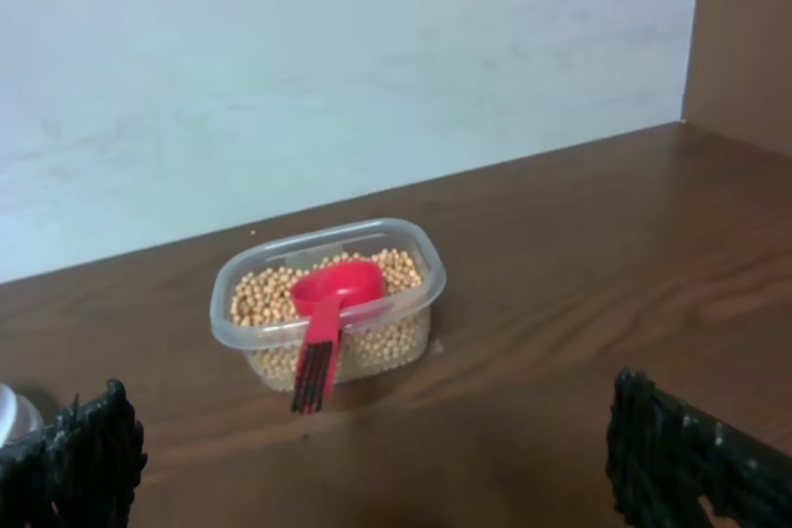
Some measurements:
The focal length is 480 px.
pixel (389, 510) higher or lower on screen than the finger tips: lower
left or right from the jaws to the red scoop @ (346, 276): left
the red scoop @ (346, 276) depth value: 34.7 centimetres
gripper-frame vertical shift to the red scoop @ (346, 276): 8.3 centimetres down
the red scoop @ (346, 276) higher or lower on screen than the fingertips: higher
